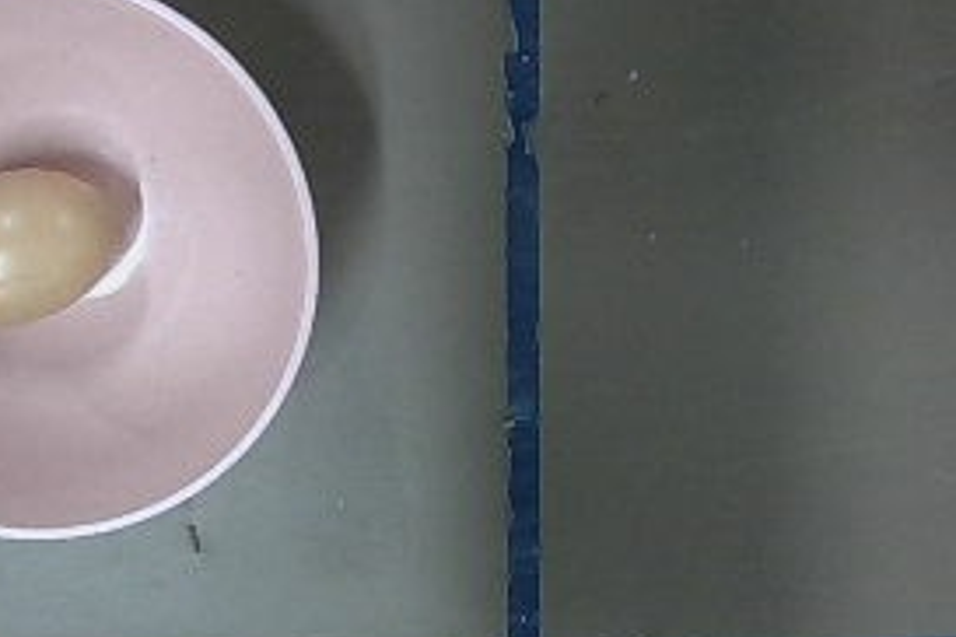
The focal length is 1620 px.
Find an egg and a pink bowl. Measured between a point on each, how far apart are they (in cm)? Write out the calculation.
Egg: pixel (15, 243), depth ≈ 44.6 cm
Pink bowl: pixel (85, 418), depth ≈ 46.6 cm
Gap across the image ≈ 5.2 cm
Depth gap = 46.6 − 44.6 = 2.0 cm
Straight-line distance = √(gap across the image² + depth gap²) = √(5.2² + 2.0²) = 5.6 cm
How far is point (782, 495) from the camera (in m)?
0.50
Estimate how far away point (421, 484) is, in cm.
49.9
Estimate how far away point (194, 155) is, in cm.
46.4
